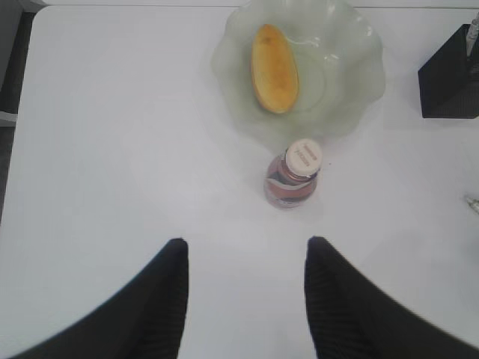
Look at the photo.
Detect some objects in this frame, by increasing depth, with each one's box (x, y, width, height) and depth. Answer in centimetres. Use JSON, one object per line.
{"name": "plastic bottle", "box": [264, 139, 59, 69], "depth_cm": 35.0}
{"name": "black box", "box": [418, 25, 61, 94], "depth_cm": 44.0}
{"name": "orange bread roll", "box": [251, 24, 48, 90], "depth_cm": 45.2}
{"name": "green glass bowl", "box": [212, 0, 173, 147], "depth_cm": 51.6}

